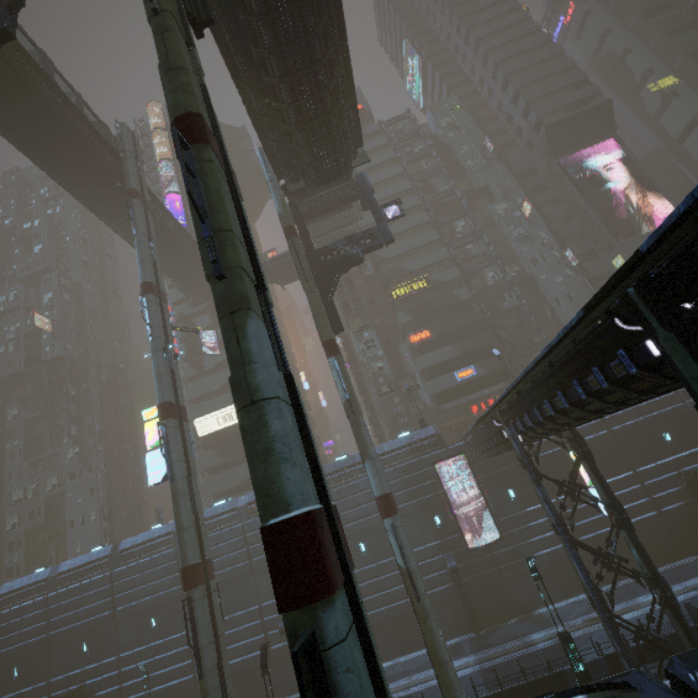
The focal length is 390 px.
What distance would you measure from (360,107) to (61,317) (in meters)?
55.0

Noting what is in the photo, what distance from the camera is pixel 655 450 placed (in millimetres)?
30572

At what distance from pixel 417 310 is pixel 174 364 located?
29.4 m

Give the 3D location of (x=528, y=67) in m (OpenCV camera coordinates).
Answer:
(25.34, -39.93, 54.93)

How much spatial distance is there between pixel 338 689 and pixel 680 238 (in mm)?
8152

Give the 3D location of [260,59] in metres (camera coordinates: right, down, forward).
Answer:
(-3.92, -12.85, 16.88)

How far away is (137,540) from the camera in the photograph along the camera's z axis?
34.7 m

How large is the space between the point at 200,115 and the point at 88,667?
136ft

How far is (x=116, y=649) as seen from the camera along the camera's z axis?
3179 centimetres

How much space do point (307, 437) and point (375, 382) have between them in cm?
3982

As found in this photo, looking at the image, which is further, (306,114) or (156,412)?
(156,412)

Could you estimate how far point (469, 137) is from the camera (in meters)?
57.9

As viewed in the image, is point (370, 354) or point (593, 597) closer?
point (593, 597)

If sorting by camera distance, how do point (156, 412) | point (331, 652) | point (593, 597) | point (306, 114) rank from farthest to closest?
point (156, 412)
point (306, 114)
point (593, 597)
point (331, 652)

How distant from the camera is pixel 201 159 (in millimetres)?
8321

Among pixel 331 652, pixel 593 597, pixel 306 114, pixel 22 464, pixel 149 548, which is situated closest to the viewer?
pixel 331 652

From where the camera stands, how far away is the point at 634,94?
6933 cm

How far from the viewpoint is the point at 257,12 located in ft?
48.9

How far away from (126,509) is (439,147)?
228 feet

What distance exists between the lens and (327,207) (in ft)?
101

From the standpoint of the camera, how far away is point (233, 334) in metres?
6.88

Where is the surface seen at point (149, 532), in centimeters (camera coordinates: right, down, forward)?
(-1761, 1609, 3503)

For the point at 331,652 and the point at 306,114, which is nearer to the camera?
the point at 331,652
